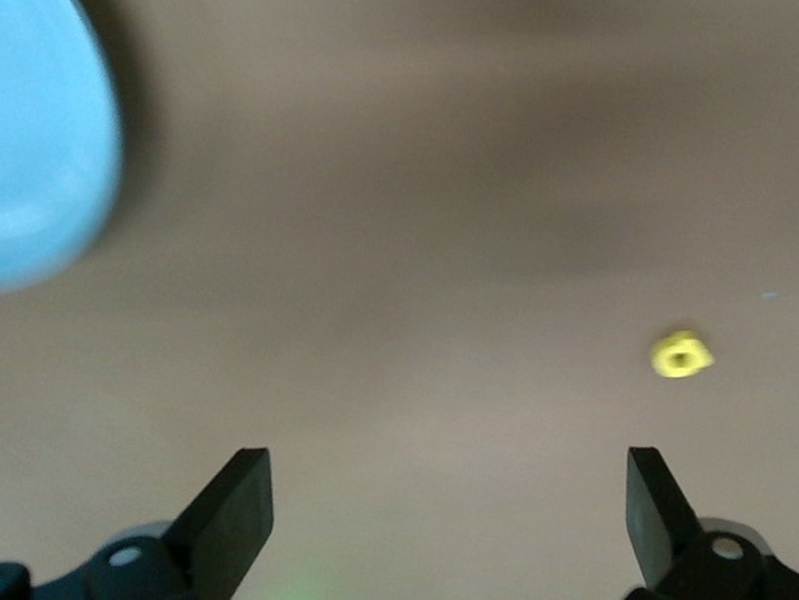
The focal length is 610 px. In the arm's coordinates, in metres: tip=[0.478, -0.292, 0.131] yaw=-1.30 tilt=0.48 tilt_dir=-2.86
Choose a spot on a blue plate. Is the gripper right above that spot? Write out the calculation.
Blue plate: at (53, 125)
Going straight down, the gripper lands at: (461, 206)
Gap right in the picture: about -0.165 m
Gap up in the picture: about 0.050 m
Picture right, in the arm's axes = (cos(yaw), sin(yaw)) = (cos(-1.30), sin(-1.30)) = (0.267, -0.964)
Picture up, in the arm's axes = (-sin(yaw), cos(yaw)) = (0.964, 0.267)
Move = gap right * picture right + gap up * picture up = -0.165 * (0.267, -0.964) + 0.050 * (0.964, 0.267) = (0.004, 0.172) m
New position = tip + move = (0.478, -0.292) + (0.004, 0.172) = (0.482, -0.120) m
Distance to move = sqrt(0.004^2 + 0.172^2) = 0.172 m
Lined up (within 0.02 m)? 0.172 >= 0.02, so no
